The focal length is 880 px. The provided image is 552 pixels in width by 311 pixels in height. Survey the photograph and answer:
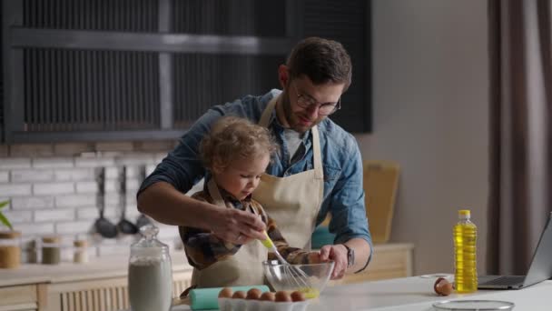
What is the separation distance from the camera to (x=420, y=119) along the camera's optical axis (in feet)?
15.7

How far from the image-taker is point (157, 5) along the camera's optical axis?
4.41 m

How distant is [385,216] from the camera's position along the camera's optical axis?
488 centimetres

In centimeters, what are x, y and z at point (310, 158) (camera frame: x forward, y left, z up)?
(294, -11, -1)

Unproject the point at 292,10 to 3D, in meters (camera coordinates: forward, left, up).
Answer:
(4.76, -0.09, 0.78)

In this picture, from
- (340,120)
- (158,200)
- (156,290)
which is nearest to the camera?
(156,290)

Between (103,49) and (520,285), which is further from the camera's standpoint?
(103,49)

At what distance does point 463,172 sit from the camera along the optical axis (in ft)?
14.7

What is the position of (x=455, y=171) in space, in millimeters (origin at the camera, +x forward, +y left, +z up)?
(4543, -923, -82)

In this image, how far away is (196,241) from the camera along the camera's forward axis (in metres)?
2.62

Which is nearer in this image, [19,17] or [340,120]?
[19,17]

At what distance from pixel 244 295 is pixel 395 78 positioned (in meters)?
3.09

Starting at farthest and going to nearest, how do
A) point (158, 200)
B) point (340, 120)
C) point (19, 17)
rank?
point (340, 120) > point (19, 17) > point (158, 200)

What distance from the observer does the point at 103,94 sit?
4289mm

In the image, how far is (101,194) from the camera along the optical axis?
458 centimetres

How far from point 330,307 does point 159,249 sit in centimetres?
50

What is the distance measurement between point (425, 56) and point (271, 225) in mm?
2279

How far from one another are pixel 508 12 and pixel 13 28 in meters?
2.27

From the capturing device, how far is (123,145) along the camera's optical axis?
15.2 feet

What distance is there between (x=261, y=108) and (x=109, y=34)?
63.6 inches

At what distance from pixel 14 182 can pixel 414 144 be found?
2.12 m

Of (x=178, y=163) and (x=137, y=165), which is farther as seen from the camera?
(x=137, y=165)

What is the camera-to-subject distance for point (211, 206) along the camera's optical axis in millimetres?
2377
